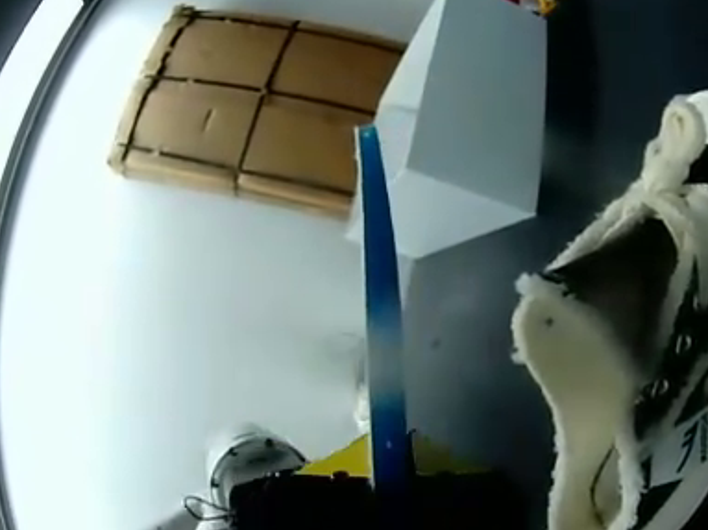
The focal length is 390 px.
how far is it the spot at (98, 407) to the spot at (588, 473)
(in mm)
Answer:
1764
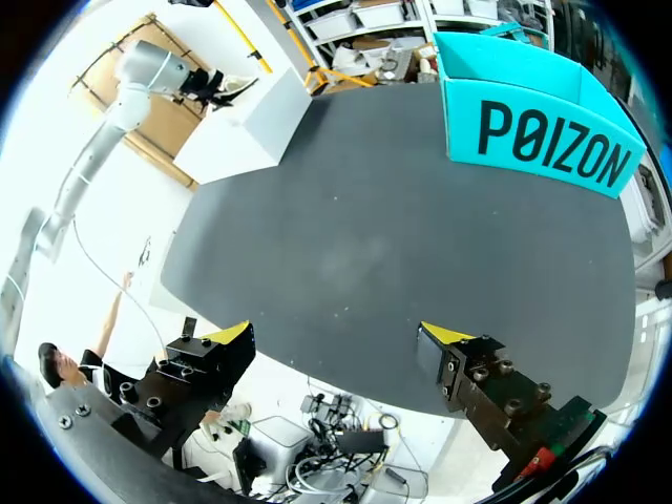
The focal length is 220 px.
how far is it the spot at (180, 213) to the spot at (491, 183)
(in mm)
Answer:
1619
